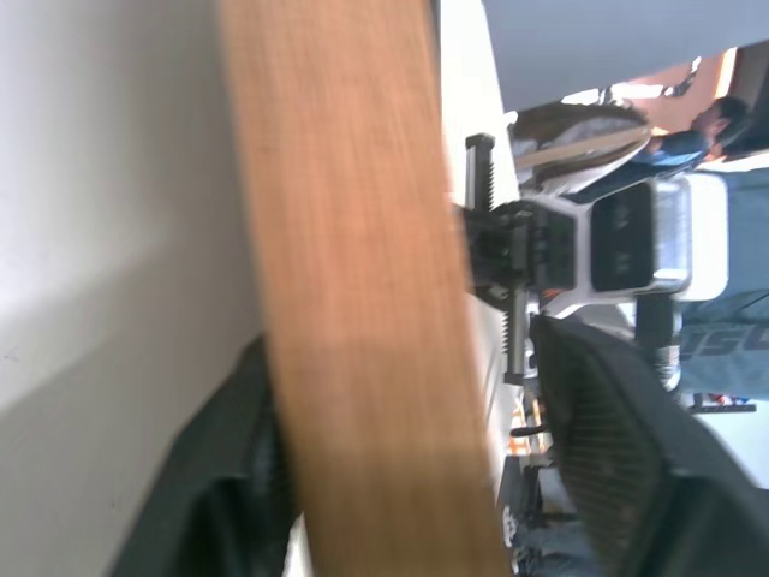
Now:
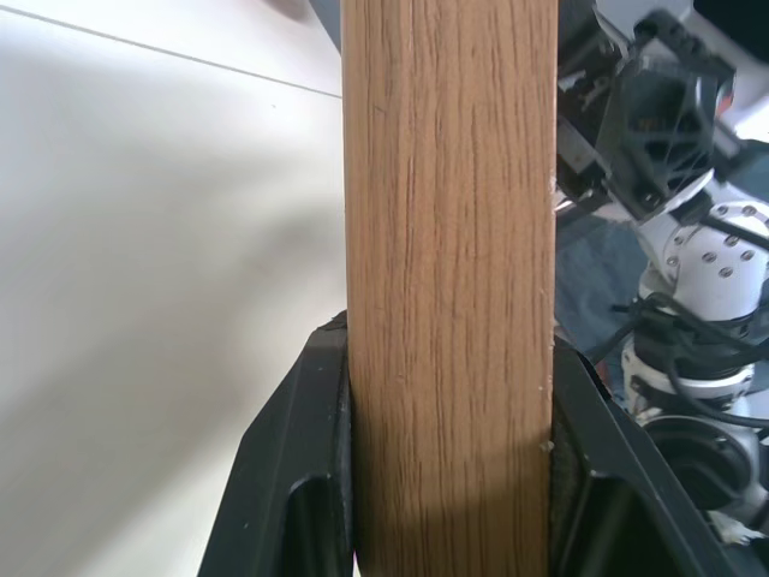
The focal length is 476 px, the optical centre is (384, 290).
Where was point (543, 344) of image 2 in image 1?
moved
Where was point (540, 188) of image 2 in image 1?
moved
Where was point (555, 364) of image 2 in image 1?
on the gripper
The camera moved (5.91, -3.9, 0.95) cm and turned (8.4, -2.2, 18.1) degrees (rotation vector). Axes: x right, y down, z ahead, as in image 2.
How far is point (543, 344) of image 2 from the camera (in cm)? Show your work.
Same point in image 1: it moved, so can't triangulate
Depth ≈ 6.6 cm
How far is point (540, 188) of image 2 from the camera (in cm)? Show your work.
Same point in image 1: it moved, so can't triangulate
Depth ≈ 6.7 cm
